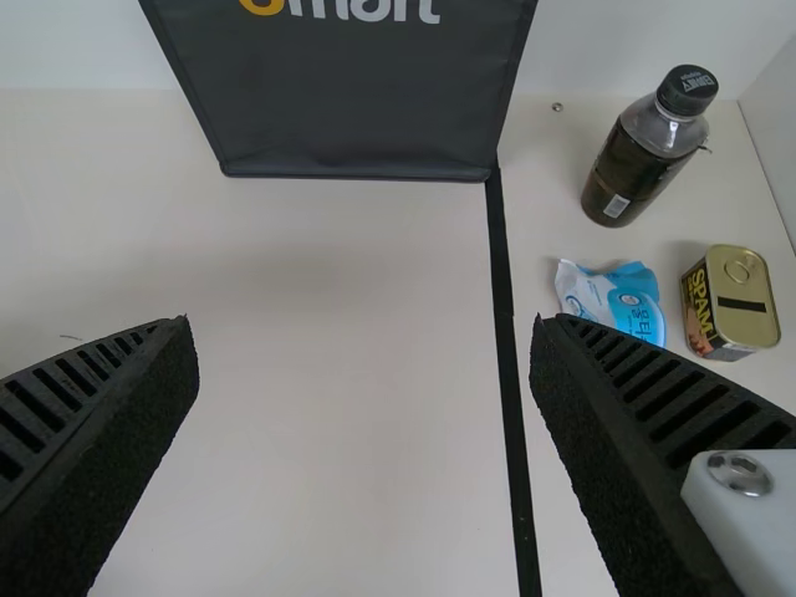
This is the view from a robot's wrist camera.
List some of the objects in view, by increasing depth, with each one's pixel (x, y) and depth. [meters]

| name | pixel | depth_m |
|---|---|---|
| dark plastic bottle | [648, 144] | 0.408 |
| blue and white packet | [624, 299] | 0.414 |
| spam can | [728, 299] | 0.430 |

